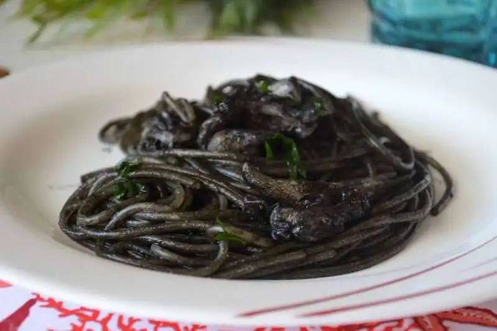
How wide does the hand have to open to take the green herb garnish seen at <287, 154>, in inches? ~0.5 inches.
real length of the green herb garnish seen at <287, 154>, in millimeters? ~20 millimeters.
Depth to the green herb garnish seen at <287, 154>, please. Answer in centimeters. ~37.3 centimeters.
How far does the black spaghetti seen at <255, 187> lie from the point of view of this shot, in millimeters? ~357 millimeters.
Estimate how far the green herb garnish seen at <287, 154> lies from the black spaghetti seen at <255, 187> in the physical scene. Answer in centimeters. ~2.4 centimeters.
